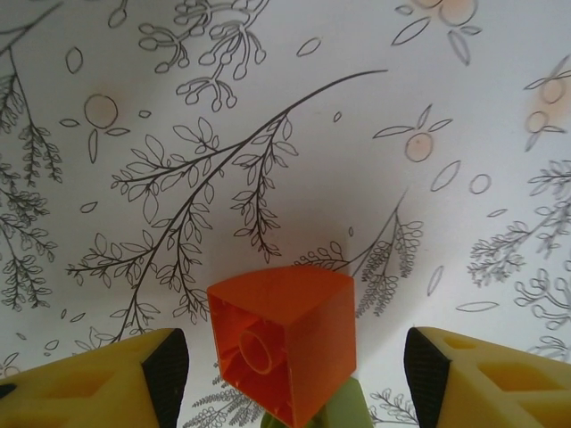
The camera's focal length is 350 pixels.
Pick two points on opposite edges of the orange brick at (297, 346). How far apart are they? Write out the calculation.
Actual size ≈ 4.1 cm
Edge pixels: (217, 351), (355, 343)
Size in the image = √((355 - 217)² + (351 - 343)²) = 138 px
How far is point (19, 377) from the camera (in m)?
0.065
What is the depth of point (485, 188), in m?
0.104
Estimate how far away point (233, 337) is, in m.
0.101
